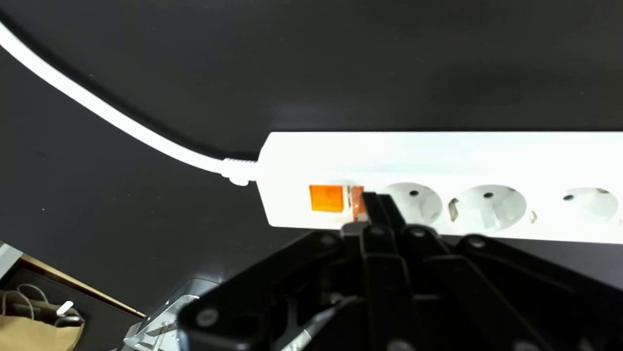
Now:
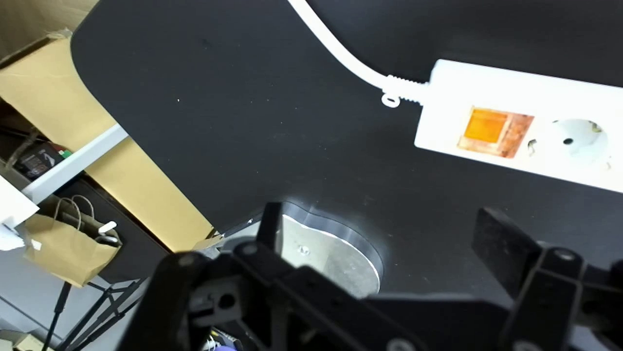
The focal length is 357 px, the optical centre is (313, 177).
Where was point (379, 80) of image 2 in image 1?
[216, 165]
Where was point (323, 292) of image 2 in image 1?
on the gripper
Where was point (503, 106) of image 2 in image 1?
[331, 180]
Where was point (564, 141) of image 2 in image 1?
[411, 193]
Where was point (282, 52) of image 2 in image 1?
[118, 150]
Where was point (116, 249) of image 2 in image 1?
[79, 328]
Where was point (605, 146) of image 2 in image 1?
[440, 201]
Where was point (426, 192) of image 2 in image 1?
hidden
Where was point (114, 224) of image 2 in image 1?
[70, 303]
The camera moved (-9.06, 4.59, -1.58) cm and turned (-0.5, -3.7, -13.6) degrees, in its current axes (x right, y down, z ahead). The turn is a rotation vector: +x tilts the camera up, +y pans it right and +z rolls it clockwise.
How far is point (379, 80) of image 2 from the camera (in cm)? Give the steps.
In image 1: (216, 165)
Lens distortion: small
Without the rotation = (216, 165) rotated by (0.5, 3.7, 13.6) degrees = (246, 143)
Parallax in x = 246 - 379 = -133 px
Pixels from centre = 246 - 313 = -67 px
Depth = (focal length × move right - pixels from centre × move ahead) / parallax = (357 × (-9.06) - (-67) × (-1.58)) / (-133) = (-3234.42 - 105.86) / (-133) = -3340.28 / (-133) = 25.1 cm
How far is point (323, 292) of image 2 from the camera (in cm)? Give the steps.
In image 1: it moves with the camera, so can't triangulate
Depth by eye ≈ 8.8 cm
